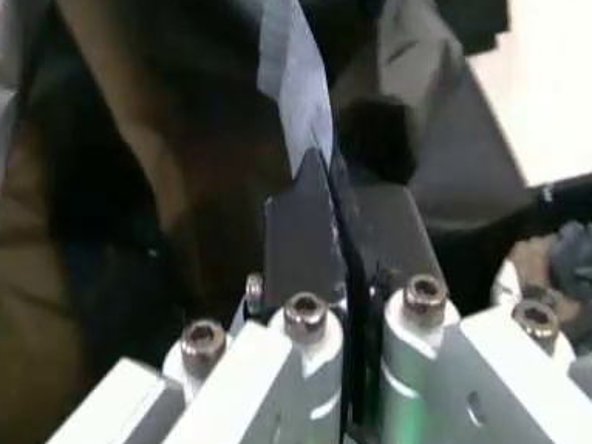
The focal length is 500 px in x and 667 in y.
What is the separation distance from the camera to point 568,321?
48.3 cm

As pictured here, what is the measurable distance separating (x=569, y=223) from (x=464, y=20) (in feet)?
0.800

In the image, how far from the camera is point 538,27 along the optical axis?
41.7 cm

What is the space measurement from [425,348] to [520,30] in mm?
398

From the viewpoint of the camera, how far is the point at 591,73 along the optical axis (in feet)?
1.422

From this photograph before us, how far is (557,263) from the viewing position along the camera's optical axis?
0.515 m

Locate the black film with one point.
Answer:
(303,90)

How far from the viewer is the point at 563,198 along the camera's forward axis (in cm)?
51.7

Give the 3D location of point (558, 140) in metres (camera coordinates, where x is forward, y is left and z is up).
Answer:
(0.478, -0.247, 0.058)

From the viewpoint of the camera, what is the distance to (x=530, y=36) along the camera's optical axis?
423 mm

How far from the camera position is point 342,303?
0.308 feet

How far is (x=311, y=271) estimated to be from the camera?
100 mm

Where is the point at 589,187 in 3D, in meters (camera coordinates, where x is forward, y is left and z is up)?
(0.506, -0.290, 0.026)
